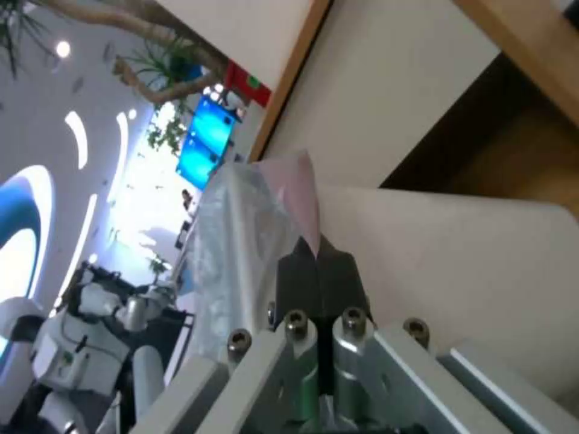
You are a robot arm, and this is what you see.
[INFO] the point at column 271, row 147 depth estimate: 40.4 cm
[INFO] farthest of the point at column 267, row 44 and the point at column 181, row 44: the point at column 181, row 44
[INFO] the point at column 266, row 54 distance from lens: 70.5 cm
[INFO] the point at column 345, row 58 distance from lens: 31.2 cm
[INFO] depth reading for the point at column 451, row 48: 28.9 cm
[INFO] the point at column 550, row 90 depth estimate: 29.1 cm
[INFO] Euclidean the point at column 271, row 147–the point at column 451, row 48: 22.5 cm
